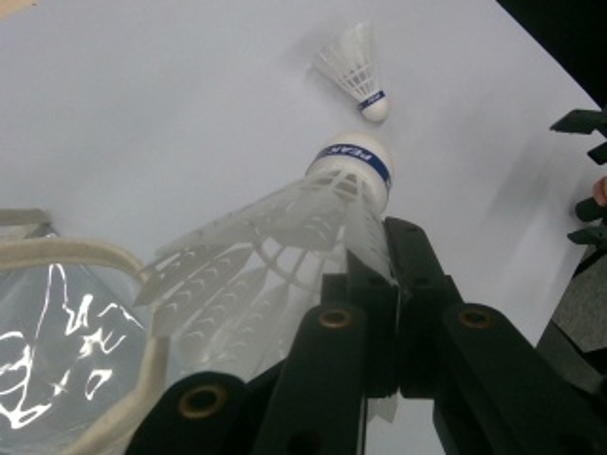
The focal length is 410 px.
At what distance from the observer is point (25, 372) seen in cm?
26.9

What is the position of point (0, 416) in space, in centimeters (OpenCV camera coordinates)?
(-17.9, 11.2, 26.1)

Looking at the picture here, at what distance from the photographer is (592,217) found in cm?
39.0

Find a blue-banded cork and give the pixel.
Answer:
[357,158]

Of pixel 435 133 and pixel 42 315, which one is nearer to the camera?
pixel 42 315

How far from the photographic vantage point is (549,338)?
0.512 metres

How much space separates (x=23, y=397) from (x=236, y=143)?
222mm

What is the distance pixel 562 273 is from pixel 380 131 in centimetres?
23.6

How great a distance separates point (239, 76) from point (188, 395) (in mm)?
340

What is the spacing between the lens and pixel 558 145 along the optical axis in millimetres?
438

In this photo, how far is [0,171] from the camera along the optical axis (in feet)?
0.972

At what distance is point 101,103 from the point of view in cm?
32.5

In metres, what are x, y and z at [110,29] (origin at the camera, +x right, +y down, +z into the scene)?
(-0.153, -0.158, 0.342)

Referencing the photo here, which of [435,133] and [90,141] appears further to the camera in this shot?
[435,133]

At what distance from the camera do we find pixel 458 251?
37.1 cm

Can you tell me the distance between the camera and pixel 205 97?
1.143 feet

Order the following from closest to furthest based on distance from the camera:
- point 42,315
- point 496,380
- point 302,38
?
point 496,380
point 42,315
point 302,38

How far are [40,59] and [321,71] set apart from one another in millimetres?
218
